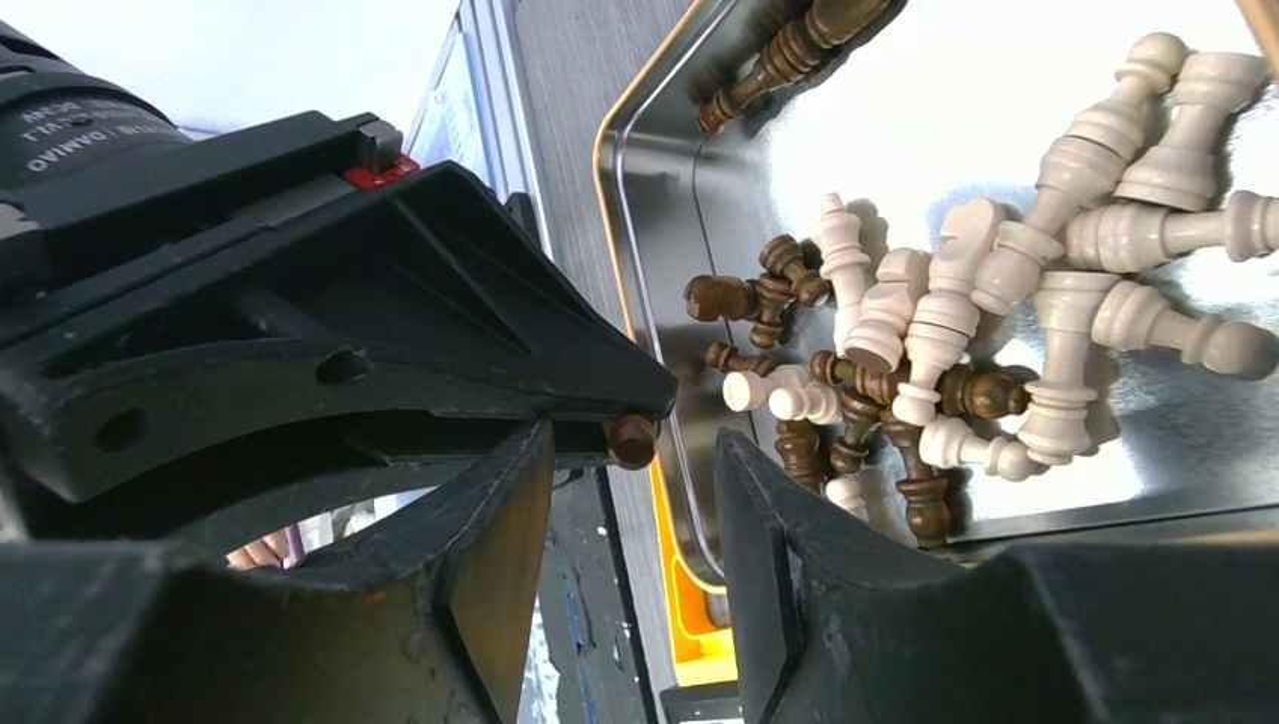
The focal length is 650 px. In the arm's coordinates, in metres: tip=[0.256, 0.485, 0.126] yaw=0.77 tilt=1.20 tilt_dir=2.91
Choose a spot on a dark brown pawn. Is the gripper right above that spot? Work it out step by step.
Dark brown pawn: at (858, 411)
Where the gripper would land: (629, 437)
Offset right in the image ~ -0.005 m (as if seen from straight overhead; perspective puts the point's pixel right of the landing spot)
Offset up in the image ~ 0.003 m
Image right, in the arm's axes = (cos(yaw), sin(yaw)) = (cos(0.77), sin(0.77)) = (0.718, 0.696)
Image up, in the arm's axes = (-sin(yaw), cos(yaw)) = (-0.696, 0.718)
Move = offset right * image right + offset up * image up = -0.005 * (0.718, 0.696) + 0.003 * (-0.696, 0.718) = (-0.006, -0.001) m
Target = tip + move = (0.256, 0.485) + (-0.006, -0.001) = (0.250, 0.484) m
Length of the move = sqrt((-0.006)**2 + (-0.001)**2) = 0.006 m
Lined up (within 0.02 m)? 0.006 < 0.02, so yes
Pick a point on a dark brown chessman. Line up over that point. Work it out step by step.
Dark brown chessman: at (920, 486)
Where the gripper would land: (629, 437)
Offset right in the image ~ 0.015 m
Offset up in the image ~ -0.017 m
Image right, in the arm's axes = (cos(yaw), sin(yaw)) = (cos(0.77), sin(0.77)) = (0.718, 0.696)
Image up, in the arm's axes = (-sin(yaw), cos(yaw)) = (-0.696, 0.718)
Move = offset right * image right + offset up * image up = 0.015 * (0.718, 0.696) + (-0.017) * (-0.696, 0.718) = (0.023, -0.002) m
Target = tip + move = (0.256, 0.485) + (0.023, -0.002) = (0.279, 0.483) m
Length of the move = sqrt(0.023**2 + (-0.002)**2) = 0.023 m
Lined up before moving (within 0.02 m)? 0.023 >= 0.02, so no
